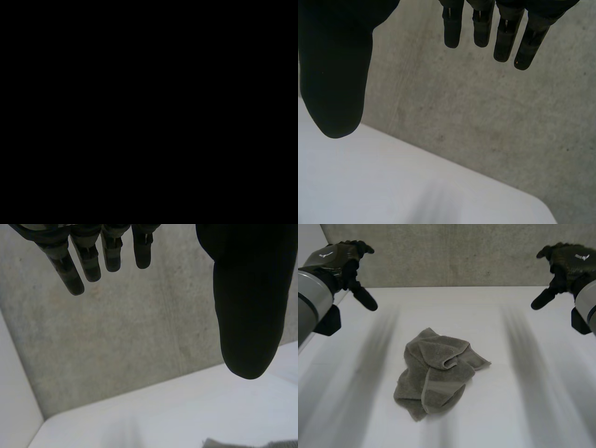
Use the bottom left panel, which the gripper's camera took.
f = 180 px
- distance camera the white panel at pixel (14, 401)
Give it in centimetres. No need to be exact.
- about 54 cm
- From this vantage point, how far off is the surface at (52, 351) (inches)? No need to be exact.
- about 25 in
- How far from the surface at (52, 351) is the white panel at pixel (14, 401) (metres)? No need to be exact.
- about 0.18 m
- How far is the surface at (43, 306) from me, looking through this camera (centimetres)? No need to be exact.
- about 61 cm
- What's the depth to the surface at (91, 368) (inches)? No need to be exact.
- about 27 in
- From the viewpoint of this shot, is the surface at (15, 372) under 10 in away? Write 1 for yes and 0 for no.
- 0
